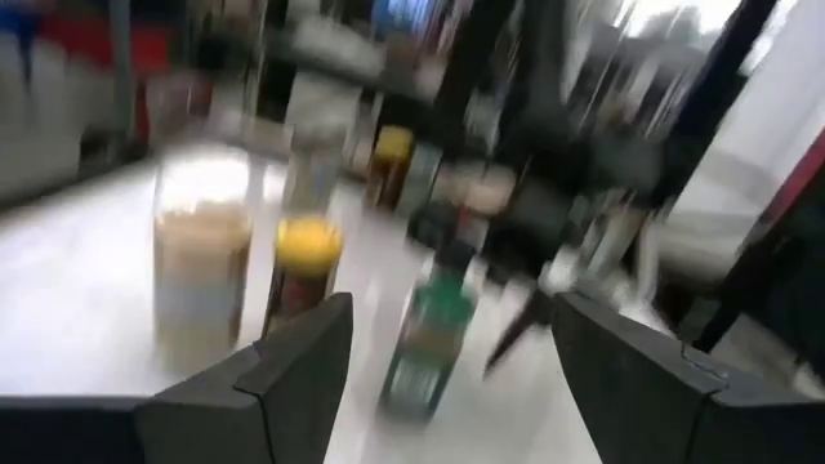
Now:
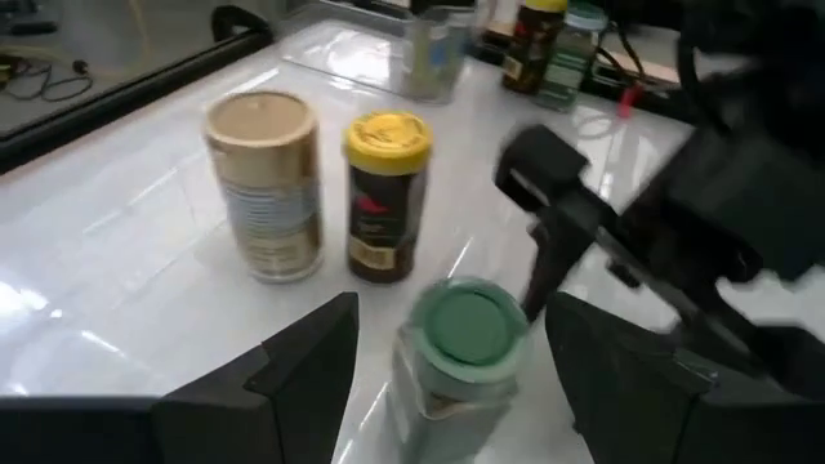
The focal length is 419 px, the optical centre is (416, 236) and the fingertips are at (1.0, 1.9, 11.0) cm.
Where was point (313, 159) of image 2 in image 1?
[247, 253]
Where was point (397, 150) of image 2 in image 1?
[321, 244]
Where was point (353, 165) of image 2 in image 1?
[284, 257]
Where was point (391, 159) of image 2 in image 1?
[316, 251]
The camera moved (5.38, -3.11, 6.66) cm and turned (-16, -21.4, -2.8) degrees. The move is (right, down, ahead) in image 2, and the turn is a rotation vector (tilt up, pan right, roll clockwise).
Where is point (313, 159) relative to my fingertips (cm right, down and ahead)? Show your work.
Same point in image 1: (247, 253)
Lens distortion: small
With the camera's turn undone = (247, 253) rotated by (16, 21.4, 2.8) degrees = (413, 132)
Shift in x = 413 - 313 = 100 px
Pixels from centre = 413 - 416 = -3 px
Depth = (focal length · move right - pixels from centre · move ahead) / shift = (419 · 5.38 - (-3) · 6.66) / 100 = (2254.22 - (-19.98)) / 100 = 2274.2 / 100 = 22.7 cm
Right of the camera = (x - centre x) · depth / focal length = (313 - 416) · 22.7 / 419 = -5.6 cm
Down from the camera = (y - centre y) · depth / focal length = (159 - 236) · 22.7 / 419 = -4.2 cm
Offset = (right, down, depth) - fingertips = (-5.6, -4.2, 22.7) - (1.0, 1.9, 11.0) = (-6.6, -6.1, 11.7) cm
Would the fingertips close on that exact spot? no
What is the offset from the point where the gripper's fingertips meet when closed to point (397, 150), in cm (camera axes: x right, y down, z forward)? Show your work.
Same point in image 1: (321, 244)
Lens distortion: small
With the camera's turn undone = (321, 244) rotated by (16, 21.4, 2.8) degrees = (483, 123)
Shift in x = 483 - 397 = 86 px
Pixels from centre = 483 - 416 = 67 px
Depth = (focal length · move right - pixels from centre · move ahead) / shift = (419 · 5.38 - 67 · 6.66) / 86 = (2254.22 - 446.22) / 86 = 1808 / 86 = 21.0 cm
Right of the camera = (x - centre x) · depth / focal length = (397 - 416) · 21.0 / 419 = -1.0 cm
Down from the camera = (y - centre y) · depth / focal length = (150 - 236) · 21.0 / 419 = -4.3 cm
Offset = (right, down, depth) - fingertips = (-1.0, -4.3, 21.0) - (1.0, 1.9, 11.0) = (-2.0, -6.2, 10.0) cm
Would the fingertips close on that exact spot? no
